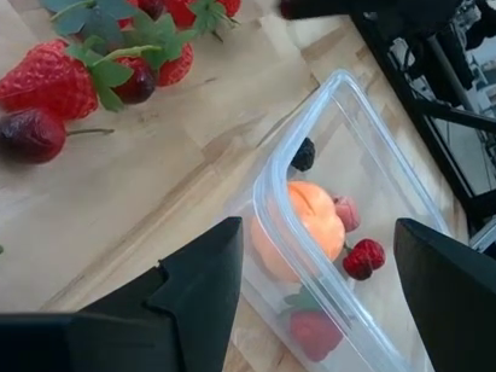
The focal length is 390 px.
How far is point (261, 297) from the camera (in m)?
0.214
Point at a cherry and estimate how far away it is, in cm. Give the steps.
Position in the image: (25, 135)
Edges: (50, 111), (50, 160)
Size in the image = 160 − 111 = 49 px
Physical size ≈ 1.8 cm
Depth = focal length × physical size ÷ size in the image = 390 × 1.8 ÷ 49 = 14.3 cm
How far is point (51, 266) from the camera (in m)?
0.142
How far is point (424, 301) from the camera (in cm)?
8.8
